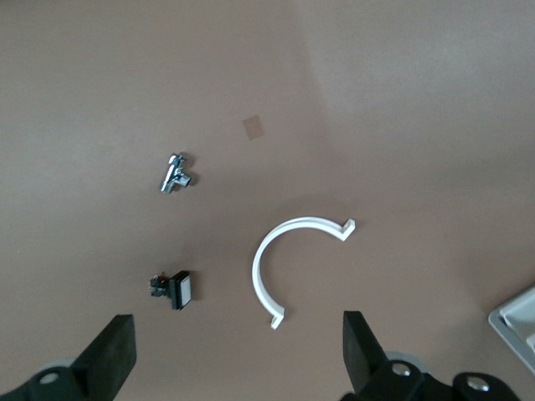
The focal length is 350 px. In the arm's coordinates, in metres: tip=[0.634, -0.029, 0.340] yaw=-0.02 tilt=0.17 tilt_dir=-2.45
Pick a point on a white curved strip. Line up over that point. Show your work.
White curved strip: pixel (339, 232)
Where the gripper would land: (287, 182)
Offset right in the image ~ 0.072 m
Offset up in the image ~ -0.066 m
Image right, in the arm's axes = (cos(yaw), sin(yaw)) = (cos(-0.02), sin(-0.02)) = (1.000, -0.020)
Image up, in the arm's axes = (-sin(yaw), cos(yaw)) = (0.020, 1.000)
Move = offset right * image right + offset up * image up = 0.072 * (1.000, -0.020) + (-0.066) * (0.020, 1.000) = (0.071, -0.067) m
Target = tip + move = (0.634, -0.029) + (0.071, -0.067) = (0.705, -0.096) m
Length of the move = sqrt(0.071**2 + (-0.067)**2) = 0.098 m
Lined up before moving (within 0.02 m)? 0.098 >= 0.02, so no
